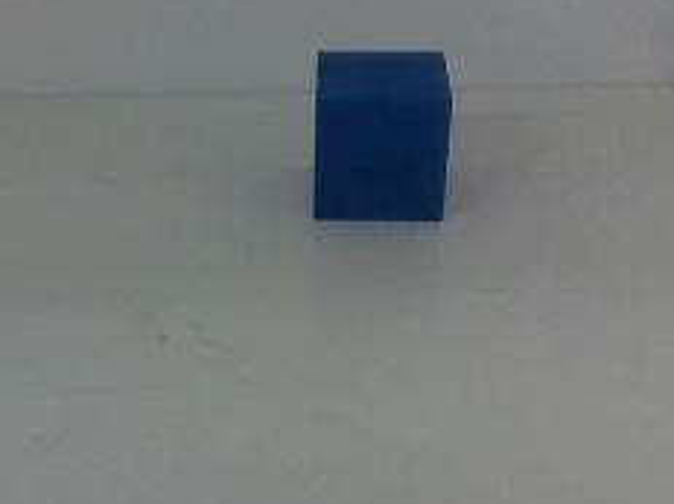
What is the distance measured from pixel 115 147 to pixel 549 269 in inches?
8.22

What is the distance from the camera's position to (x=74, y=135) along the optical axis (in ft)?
1.97

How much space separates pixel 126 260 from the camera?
1.611 ft

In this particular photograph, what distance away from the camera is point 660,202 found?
0.55 meters

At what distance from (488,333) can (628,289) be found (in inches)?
2.38

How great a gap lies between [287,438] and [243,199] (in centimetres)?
17.0

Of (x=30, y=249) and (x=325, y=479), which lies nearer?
(x=325, y=479)

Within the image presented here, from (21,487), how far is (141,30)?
0.31 meters

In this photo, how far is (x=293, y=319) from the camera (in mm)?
457

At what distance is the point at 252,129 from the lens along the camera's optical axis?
61.1cm

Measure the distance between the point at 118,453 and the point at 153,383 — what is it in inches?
1.55

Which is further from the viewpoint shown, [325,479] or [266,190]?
[266,190]

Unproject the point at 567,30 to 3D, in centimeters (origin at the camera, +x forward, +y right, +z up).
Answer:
(64.7, 10.6, 10.3)

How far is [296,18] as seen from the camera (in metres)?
0.63

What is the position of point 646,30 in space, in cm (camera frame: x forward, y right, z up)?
(65.0, 14.3, 10.3)

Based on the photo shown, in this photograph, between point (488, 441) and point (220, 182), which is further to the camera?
point (220, 182)

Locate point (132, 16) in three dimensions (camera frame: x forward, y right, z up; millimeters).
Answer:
(625, -97, 112)

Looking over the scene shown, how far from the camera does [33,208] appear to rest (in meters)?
0.53

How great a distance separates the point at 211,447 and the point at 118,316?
0.09 metres

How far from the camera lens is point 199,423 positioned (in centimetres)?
39.8

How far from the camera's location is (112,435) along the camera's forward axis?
0.39 m
